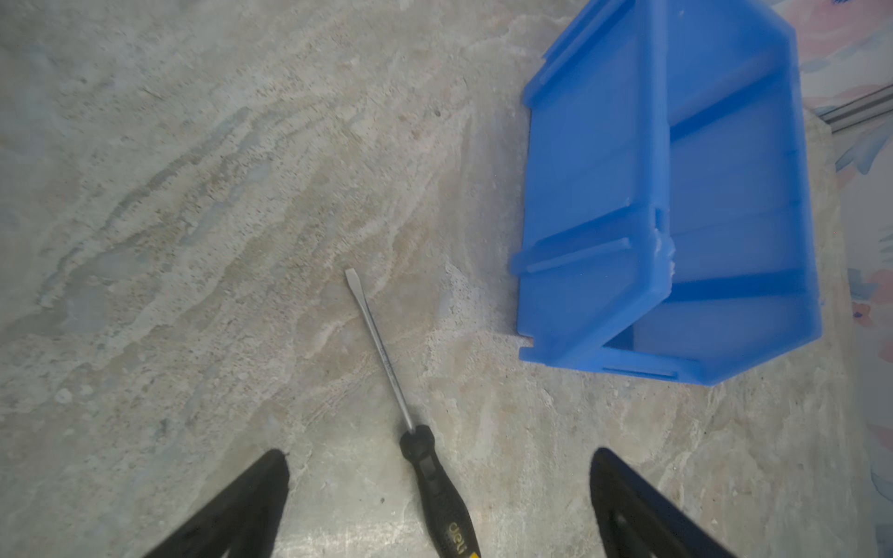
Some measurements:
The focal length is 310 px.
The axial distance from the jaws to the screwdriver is 3.9 centimetres.
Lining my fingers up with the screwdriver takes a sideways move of 0.4 centimetres right.
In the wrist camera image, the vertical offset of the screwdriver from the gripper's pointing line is 10.5 centimetres down.
